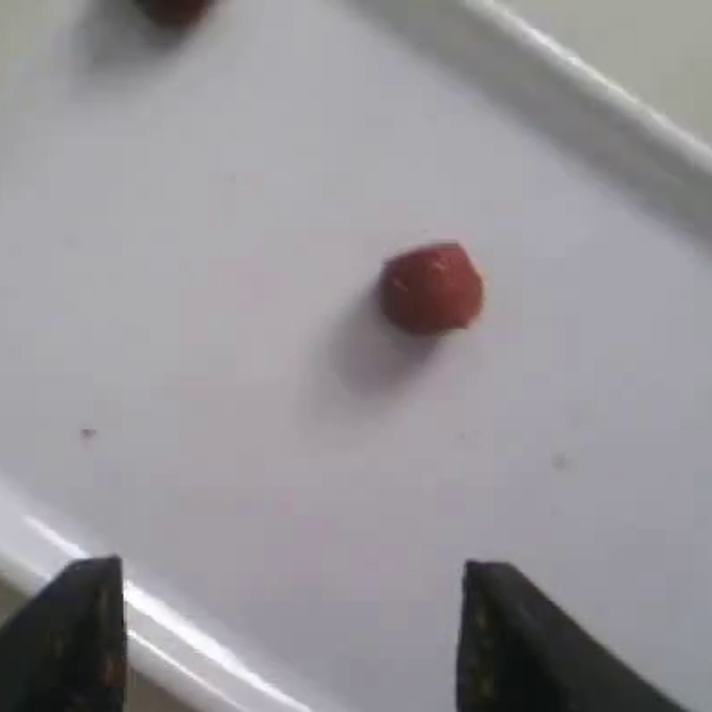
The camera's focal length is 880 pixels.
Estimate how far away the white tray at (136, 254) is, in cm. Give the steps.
Actual span ≈ 19.9 cm
Edges: (163, 684), (587, 70)
Span in pixels = √((587 − 163)² + (684 − 70)²) = 746 px
Distance = focal length × actual span / span in pixels = 880 × 19.9 / 746 = 23.5 cm
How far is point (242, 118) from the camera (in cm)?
23.8
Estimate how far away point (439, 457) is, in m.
0.235
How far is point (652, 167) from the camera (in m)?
0.240
